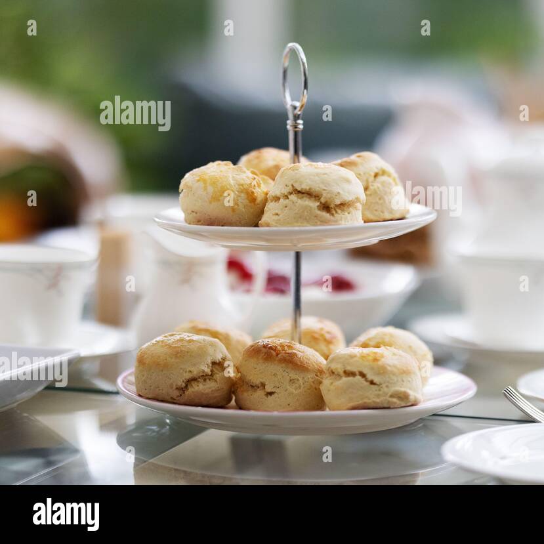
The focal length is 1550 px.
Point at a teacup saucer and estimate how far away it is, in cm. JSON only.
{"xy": [540, 345], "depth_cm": 119.3}
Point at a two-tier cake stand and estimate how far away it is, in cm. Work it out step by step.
Pixel: (299, 243)
Opposite edges: (286, 49), (323, 432)
Size in pixels = √((323 - 286)² + (432 - 49)²) = 385 px
Real size ≈ 22.3 cm
Distance from the camera = focal length · real size / size in pixels = 1550 · 22.3 / 385 = 89.8 cm
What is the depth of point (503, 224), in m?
1.253
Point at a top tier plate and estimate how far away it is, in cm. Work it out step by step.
Pixel: (298, 234)
Opposite edges: (157, 224), (434, 219)
Size in pixels = √((434 - 157)² + (224 - 219)²) = 277 px
Real size ≈ 16.1 cm
Distance from the camera = focal length · real size / size in pixels = 1550 · 16.1 / 277 = 90.1 cm
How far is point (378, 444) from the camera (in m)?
0.925
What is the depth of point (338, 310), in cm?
119.0
